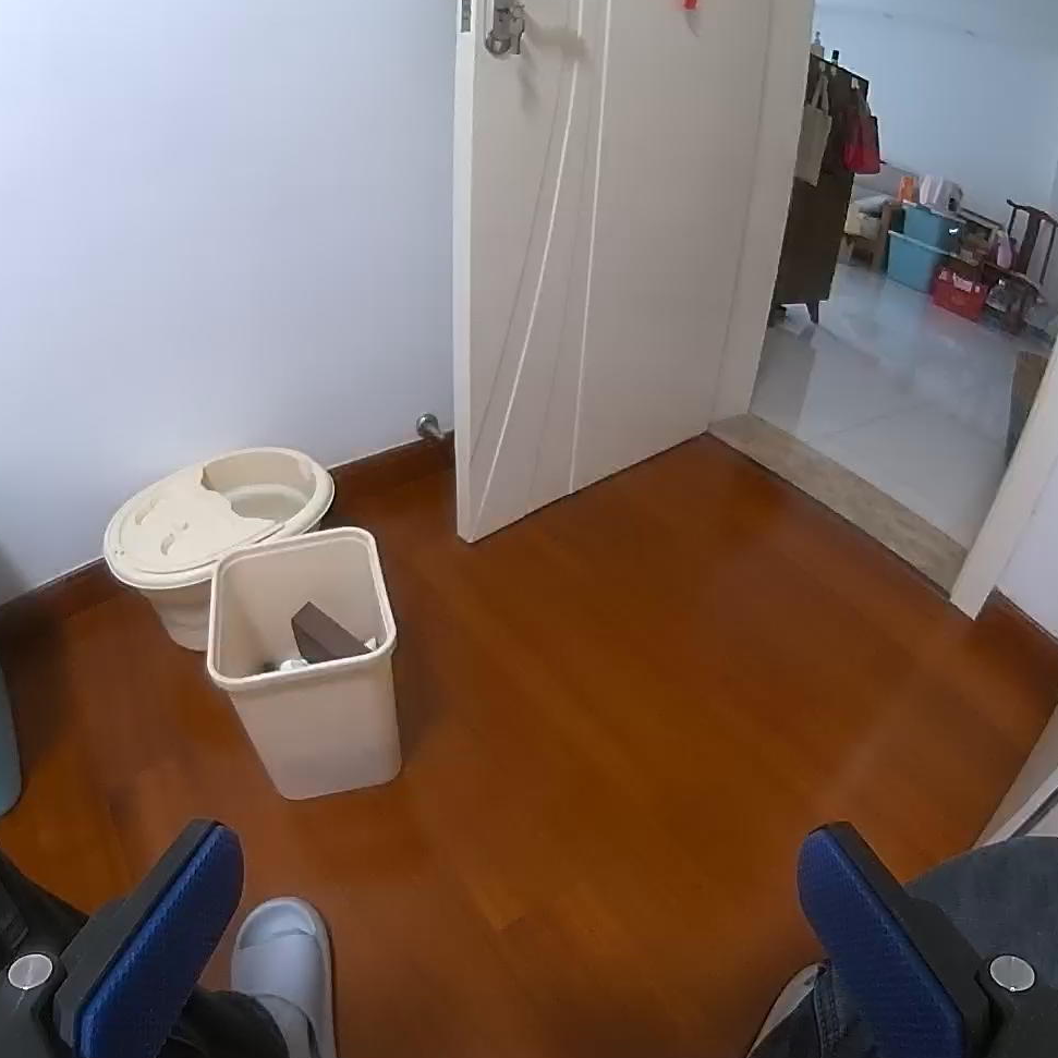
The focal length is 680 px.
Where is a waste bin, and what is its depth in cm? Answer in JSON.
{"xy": [321, 727], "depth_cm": 76.4}
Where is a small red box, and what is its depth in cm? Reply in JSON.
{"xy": [963, 294], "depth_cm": 387.2}
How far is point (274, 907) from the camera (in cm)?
71.5
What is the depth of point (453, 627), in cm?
111.8
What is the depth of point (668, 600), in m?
1.206
